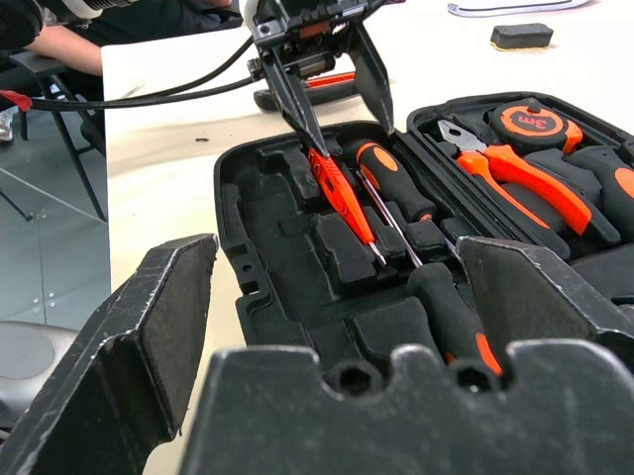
measured depth of the point at (506,246)	80 mm
distance from camera to the point at (323,66)	281 mm
the point at (511,332) depth (from camera)	79 mm
the point at (129,296) observed depth	64 mm
estimated 3D distance, the point at (562,196) to the point at (511,332)	200 mm
the point at (400,247) camera distance	219 mm
